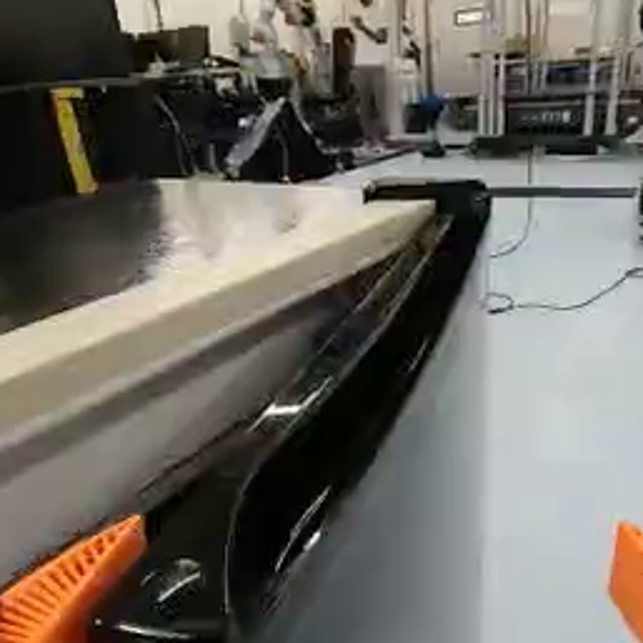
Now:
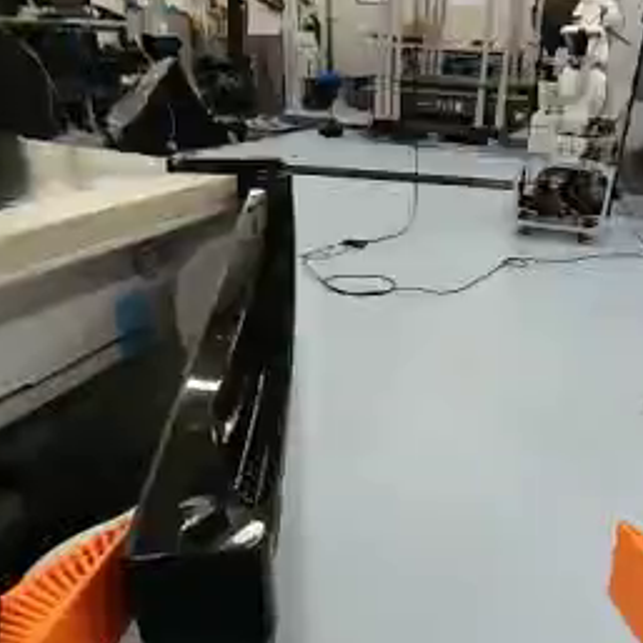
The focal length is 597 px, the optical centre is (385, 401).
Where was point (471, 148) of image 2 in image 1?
[583, 158]
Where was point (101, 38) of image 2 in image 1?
[219, 86]
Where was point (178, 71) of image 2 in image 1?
[290, 109]
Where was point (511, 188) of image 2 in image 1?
[632, 196]
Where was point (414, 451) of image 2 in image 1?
[553, 476]
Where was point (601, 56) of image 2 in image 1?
out of view
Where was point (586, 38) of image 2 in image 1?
out of view
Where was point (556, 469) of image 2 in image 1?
out of view
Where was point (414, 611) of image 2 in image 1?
out of view
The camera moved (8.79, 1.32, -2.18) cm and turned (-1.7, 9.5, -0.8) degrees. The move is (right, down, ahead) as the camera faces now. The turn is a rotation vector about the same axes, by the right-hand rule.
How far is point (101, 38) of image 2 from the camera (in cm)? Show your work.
In image 1: (219, 86)
Lens distortion: small
Corrected for the turn = (219, 86) rotated by (1.7, -9.5, 0.8) degrees = (107, 39)
Disparity in x = 107 - 101 = 6 px, too small to triangulate
Depth by eye ≈ 577.5 cm
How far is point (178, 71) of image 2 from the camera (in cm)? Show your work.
In image 1: (290, 109)
Lens distortion: small
Corrected for the turn = (290, 109) rotated by (1.7, -9.5, 0.8) degrees = (187, 72)
Disparity in x = 187 - 178 = 9 px, too small to triangulate
Depth by eye ≈ 488.2 cm
